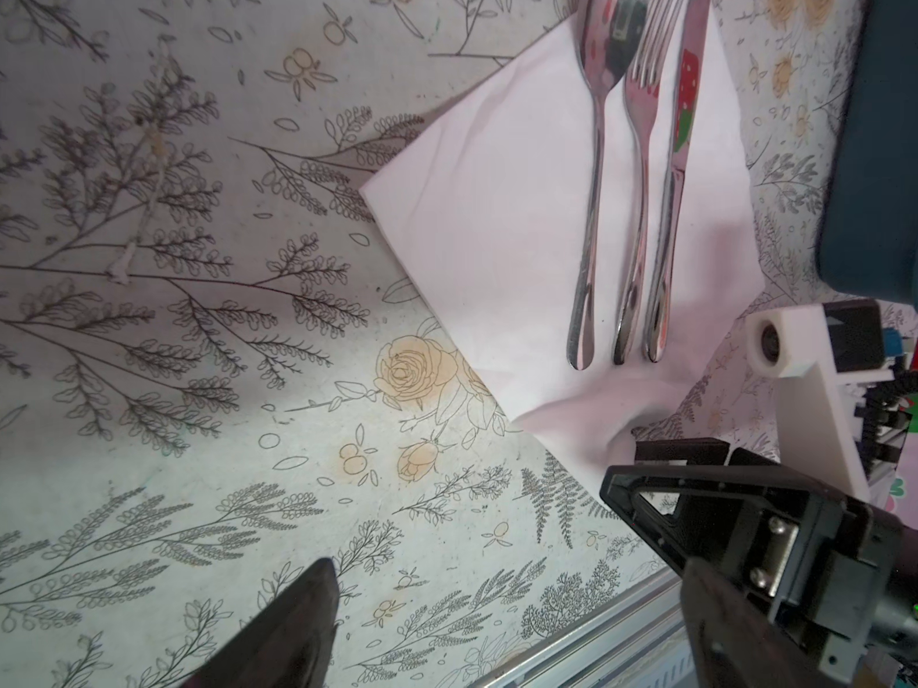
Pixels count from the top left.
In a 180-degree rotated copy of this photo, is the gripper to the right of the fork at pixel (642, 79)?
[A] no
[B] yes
B
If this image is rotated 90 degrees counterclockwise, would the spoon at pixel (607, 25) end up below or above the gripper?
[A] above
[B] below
A
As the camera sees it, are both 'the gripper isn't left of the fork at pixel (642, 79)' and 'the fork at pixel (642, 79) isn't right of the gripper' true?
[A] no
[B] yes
A
